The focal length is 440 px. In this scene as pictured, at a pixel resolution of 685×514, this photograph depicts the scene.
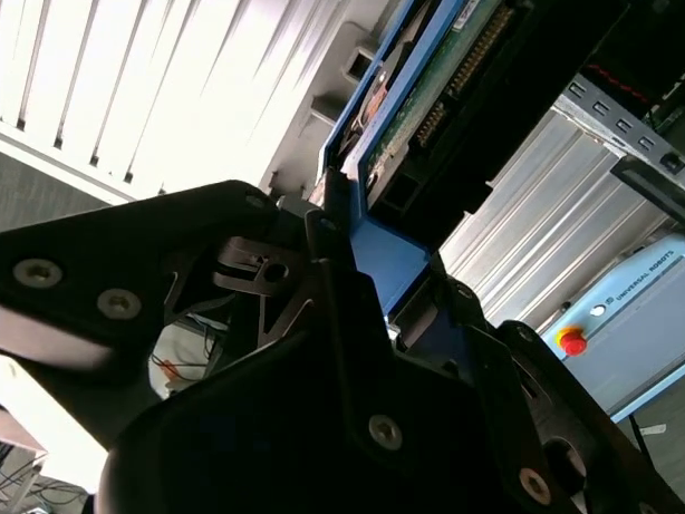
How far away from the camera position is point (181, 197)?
0.098 metres

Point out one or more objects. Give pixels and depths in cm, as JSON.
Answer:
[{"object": "disk", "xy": [432, 87], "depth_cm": 12.6}]

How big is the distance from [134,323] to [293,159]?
0.424 metres

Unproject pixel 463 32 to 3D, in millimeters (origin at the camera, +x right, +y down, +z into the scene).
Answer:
(33, -61, 119)

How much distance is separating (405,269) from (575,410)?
5.7 cm

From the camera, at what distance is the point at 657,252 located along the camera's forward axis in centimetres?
49.4

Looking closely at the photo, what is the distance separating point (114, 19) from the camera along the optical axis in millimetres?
413

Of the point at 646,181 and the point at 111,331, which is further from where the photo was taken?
the point at 646,181

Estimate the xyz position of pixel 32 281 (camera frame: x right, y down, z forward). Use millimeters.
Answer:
(-47, 4, 67)

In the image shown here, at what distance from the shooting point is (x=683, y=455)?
2080 millimetres

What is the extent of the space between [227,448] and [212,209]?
5.6 centimetres

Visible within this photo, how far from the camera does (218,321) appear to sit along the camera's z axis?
54.56 inches

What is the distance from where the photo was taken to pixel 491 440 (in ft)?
0.246

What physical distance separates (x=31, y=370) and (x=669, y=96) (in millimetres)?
540

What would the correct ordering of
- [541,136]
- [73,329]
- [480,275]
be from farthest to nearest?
[480,275], [541,136], [73,329]

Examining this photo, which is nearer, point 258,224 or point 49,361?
point 49,361

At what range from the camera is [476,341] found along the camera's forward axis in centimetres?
10.0

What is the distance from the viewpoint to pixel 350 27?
41.0 centimetres
